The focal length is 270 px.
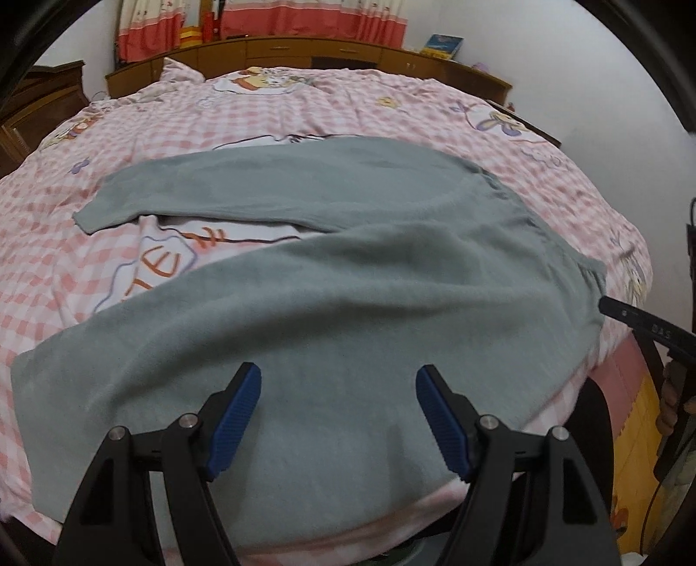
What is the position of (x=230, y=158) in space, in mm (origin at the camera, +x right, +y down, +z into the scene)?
(-128, -169, 274)

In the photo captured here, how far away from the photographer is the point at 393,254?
0.180 m

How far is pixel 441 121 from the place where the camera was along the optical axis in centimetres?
53.4

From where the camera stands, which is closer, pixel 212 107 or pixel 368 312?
pixel 368 312

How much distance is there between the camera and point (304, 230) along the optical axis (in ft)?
0.665

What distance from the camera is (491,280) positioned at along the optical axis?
0.677 ft

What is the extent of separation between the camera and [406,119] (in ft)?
1.532

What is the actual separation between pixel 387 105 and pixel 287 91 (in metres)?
0.255

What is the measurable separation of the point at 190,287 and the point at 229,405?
3.67 inches

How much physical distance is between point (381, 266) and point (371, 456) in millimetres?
120

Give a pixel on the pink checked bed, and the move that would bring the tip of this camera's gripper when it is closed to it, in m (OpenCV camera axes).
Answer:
[260, 117], offset (-0.136, -0.361, 0.258)

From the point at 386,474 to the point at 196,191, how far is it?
0.954 feet

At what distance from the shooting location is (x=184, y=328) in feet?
0.413

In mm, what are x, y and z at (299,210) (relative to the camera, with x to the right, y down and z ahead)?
(-30, -72, 212)

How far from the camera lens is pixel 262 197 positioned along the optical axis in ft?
0.743

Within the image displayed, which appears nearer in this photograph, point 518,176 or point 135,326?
point 135,326

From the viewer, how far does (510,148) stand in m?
0.448
